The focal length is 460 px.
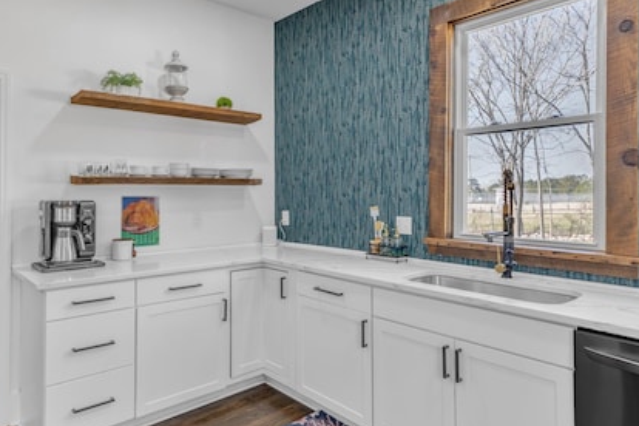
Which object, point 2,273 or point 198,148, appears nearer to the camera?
point 2,273

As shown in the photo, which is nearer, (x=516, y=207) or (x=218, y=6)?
(x=516, y=207)

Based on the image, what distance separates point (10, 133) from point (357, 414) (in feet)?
8.23

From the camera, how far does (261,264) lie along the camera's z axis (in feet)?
10.0

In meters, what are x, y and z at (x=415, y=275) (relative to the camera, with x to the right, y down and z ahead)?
(0.51, 0.33, 2.55)

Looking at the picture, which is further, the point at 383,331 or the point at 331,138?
the point at 331,138

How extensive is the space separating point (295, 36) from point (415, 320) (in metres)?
2.57

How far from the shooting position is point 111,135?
2964 millimetres

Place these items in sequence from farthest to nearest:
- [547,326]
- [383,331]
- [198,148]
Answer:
[198,148] → [383,331] → [547,326]

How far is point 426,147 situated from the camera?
285 centimetres

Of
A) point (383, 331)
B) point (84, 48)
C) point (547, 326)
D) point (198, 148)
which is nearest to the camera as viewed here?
point (547, 326)

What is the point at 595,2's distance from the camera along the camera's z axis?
227 centimetres

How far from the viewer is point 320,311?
2.69 m

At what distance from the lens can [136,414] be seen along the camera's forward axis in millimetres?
2487

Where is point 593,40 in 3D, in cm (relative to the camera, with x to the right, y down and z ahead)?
(131, -83, 229)

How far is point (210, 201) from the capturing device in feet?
11.5

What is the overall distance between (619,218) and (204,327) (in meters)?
2.22

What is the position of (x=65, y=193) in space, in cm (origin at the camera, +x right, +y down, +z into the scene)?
(-161, -12, 275)

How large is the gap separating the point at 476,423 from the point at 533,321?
52 cm

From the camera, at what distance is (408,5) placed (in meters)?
2.92

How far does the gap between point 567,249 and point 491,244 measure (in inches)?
13.9

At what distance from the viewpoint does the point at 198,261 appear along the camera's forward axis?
9.50 ft

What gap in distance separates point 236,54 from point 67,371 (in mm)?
2594
